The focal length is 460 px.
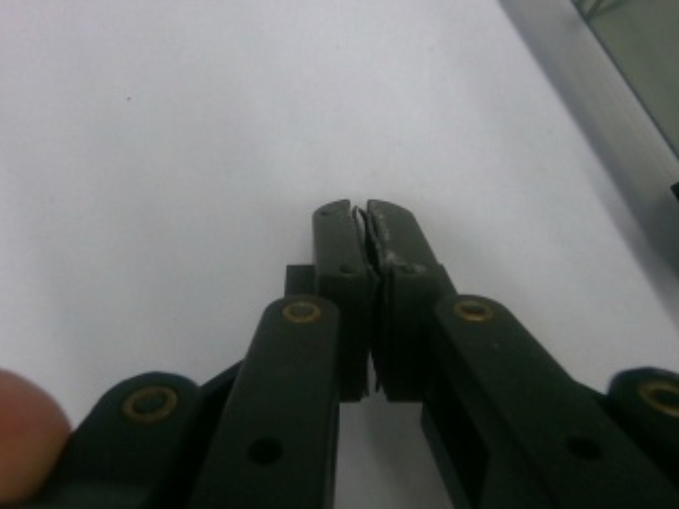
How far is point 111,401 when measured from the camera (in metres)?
0.059

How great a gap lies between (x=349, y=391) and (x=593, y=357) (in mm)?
60

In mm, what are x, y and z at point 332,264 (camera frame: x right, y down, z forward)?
(-1, 2, 81)

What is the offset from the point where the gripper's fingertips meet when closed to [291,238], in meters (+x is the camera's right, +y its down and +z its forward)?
(-0.017, -0.010, 0.000)

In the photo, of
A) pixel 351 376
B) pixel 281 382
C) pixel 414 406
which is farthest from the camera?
pixel 414 406

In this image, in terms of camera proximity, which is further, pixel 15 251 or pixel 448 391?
pixel 15 251

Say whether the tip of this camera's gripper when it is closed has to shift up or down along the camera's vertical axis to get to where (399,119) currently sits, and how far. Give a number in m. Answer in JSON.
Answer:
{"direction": "up", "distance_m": 0.040}

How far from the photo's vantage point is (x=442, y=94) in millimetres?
115

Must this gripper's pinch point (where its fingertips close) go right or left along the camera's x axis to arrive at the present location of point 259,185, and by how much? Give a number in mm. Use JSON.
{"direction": "left", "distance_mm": 25}

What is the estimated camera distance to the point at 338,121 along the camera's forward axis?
0.116 metres

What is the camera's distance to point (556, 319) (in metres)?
0.106

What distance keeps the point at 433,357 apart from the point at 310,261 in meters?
0.041

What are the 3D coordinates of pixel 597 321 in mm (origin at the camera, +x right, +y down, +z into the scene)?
(58, 15, 105)

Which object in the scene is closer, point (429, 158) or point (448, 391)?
point (448, 391)

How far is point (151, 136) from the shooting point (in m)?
0.119

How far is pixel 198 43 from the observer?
0.121 metres

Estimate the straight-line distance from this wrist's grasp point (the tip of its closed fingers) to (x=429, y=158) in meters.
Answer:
0.034

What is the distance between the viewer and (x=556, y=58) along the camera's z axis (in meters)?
0.114

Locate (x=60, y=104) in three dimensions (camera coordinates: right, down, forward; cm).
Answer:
(-7.5, -4.0, 12.2)

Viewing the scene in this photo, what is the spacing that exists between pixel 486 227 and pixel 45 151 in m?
0.116

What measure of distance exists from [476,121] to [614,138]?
0.105 ft

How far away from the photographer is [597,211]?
0.109 metres

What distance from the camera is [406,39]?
0.117m

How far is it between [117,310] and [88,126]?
50 millimetres

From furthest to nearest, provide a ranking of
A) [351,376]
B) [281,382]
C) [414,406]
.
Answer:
[414,406] > [351,376] > [281,382]

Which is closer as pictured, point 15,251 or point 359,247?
point 359,247

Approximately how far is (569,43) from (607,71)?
0.44 inches
